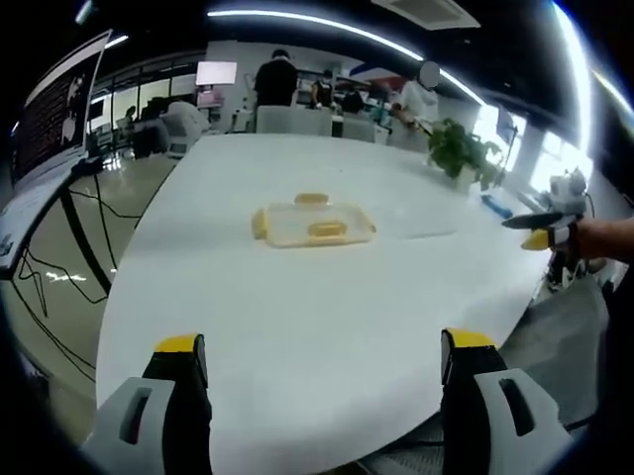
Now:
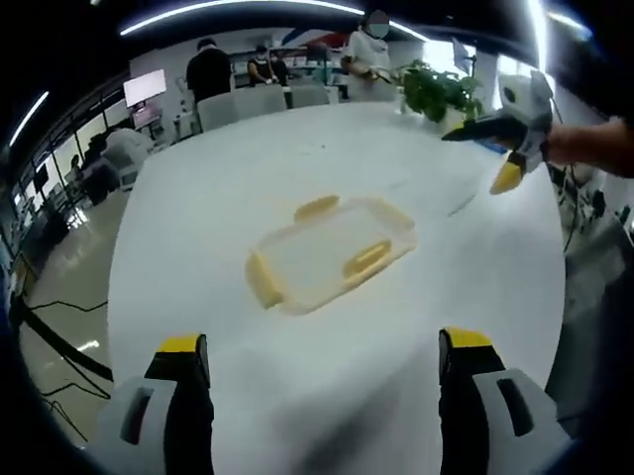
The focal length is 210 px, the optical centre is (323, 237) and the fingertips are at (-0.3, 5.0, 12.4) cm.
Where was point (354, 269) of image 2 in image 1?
[315, 232]
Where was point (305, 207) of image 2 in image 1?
[303, 195]
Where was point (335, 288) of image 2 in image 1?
[299, 240]
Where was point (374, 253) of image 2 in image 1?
[332, 228]
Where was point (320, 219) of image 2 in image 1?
[311, 207]
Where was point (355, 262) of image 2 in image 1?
[316, 227]
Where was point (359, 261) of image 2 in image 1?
[319, 228]
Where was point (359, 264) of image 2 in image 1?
[319, 230]
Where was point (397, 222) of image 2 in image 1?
[364, 225]
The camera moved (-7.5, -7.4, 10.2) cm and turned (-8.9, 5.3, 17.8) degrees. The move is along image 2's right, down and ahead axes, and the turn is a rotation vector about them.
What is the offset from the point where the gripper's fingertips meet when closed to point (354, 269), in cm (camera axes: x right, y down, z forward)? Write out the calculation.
In image 1: (315, 232)
Lens distortion: small
With the camera's turn undone = (315, 232) rotated by (8.9, -5.3, -17.8) degrees = (289, 205)
Parallax in x = 289 - 354 = -65 px
Pixels from centre = 289 - 323 = -34 px
Depth = (focal length * move right - pixels from centre * move ahead) / parallax = (210 * (-7.5) - (-34) * 10.2) / (-65) = (-1575 - (-346.8)) / (-65) = -1228.2 / (-65) = 18.9 cm
Right of the camera = (x - centre x) * depth / focal length = (354 - 323) * 18.9 / 210 = 2.8 cm
Down from the camera = (y - centre y) * depth / focal length = (269 - 237) * 18.9 / 210 = 2.9 cm
Offset = (right, down, depth) - fingertips = (2.8, 2.9, 18.9) - (-0.3, 5.0, 12.4) = (3.1, -2.1, 6.5) cm
If I closed now, would that point be between the fingertips? no
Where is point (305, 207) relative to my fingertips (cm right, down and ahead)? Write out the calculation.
In image 1: (303, 195)
Lens distortion: small
With the camera's turn undone = (303, 195) rotated by (8.9, -5.3, -17.8) degrees = (264, 171)
Parallax in x = 264 - 305 = -41 px
Pixels from centre = 264 - 323 = -59 px
Depth = (focal length * move right - pixels from centre * move ahead) / parallax = (210 * (-7.5) - (-59) * 10.2) / (-41) = (-1575 - (-601.8)) / (-41) = -973.2 / (-41) = 23.7 cm
Right of the camera = (x - centre x) * depth / focal length = (305 - 323) * 23.7 / 210 = -2.0 cm
Down from the camera = (y - centre y) * depth / focal length = (207 - 237) * 23.7 / 210 = -3.4 cm
Offset = (right, down, depth) - fingertips = (-2.0, -3.4, 23.7) - (-0.3, 5.0, 12.4) = (-1.7, -8.4, 11.3) cm
If I closed now, would that point be between the fingertips? no
